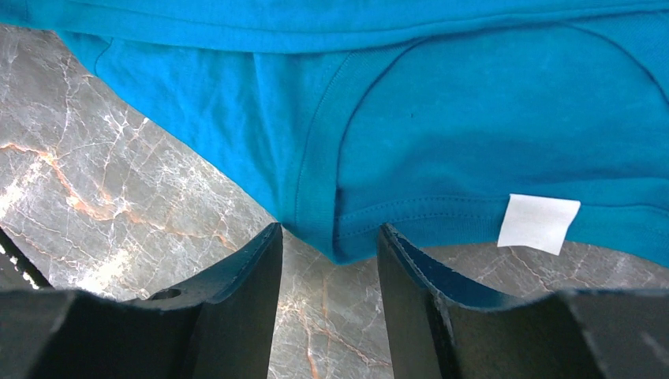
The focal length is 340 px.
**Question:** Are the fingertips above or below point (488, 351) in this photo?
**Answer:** above

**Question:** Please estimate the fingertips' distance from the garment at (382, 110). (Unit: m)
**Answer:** 0.056m

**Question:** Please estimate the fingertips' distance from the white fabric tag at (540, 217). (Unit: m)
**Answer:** 0.085m

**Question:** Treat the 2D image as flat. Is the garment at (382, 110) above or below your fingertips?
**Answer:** above

